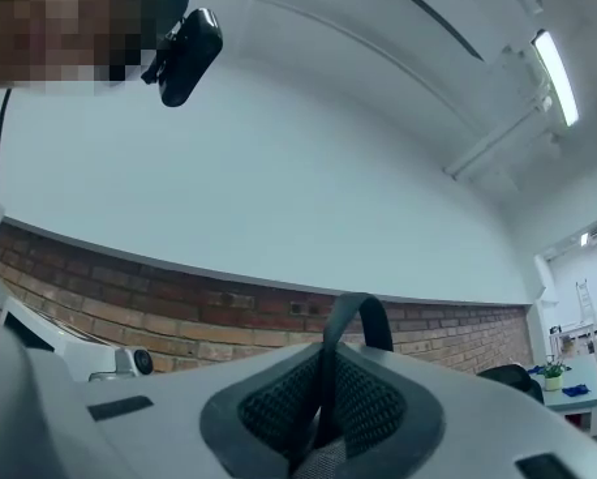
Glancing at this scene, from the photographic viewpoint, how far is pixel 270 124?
0.932 metres

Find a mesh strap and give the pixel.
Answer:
(309, 471)

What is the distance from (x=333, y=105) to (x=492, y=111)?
1.727 meters

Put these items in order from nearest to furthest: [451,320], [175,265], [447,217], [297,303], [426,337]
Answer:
[175,265] → [297,303] → [426,337] → [451,320] → [447,217]

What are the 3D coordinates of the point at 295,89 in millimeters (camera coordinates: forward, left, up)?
(1210, 54, 1043)

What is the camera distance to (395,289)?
72.9 cm

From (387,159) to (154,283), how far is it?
4.668 ft

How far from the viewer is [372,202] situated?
925mm

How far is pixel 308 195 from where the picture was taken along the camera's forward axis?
2.620 feet

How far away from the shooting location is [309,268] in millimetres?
646

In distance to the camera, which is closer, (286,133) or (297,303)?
(297,303)

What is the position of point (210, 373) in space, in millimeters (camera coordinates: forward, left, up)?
(66, 36, -51)

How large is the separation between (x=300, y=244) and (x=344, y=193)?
14.48 inches

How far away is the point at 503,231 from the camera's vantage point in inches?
70.86

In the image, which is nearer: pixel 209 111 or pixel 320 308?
pixel 320 308

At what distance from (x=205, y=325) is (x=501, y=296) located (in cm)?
204.2

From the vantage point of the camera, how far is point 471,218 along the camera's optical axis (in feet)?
4.636

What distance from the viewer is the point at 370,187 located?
38.73 inches
